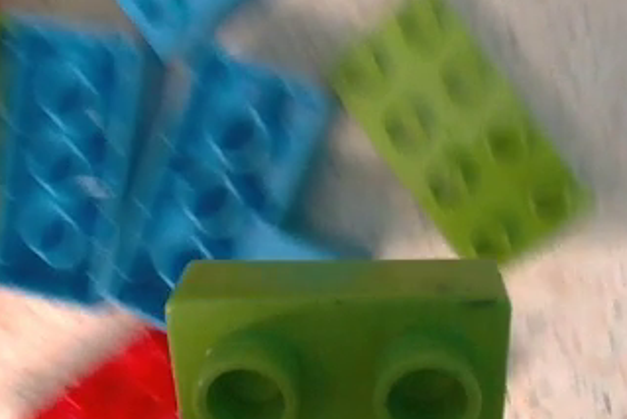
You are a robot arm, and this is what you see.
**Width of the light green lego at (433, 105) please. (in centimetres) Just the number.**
3.2

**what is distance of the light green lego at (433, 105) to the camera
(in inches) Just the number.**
6.8

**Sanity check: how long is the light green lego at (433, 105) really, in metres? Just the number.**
0.060

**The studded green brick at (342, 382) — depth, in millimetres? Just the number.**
73

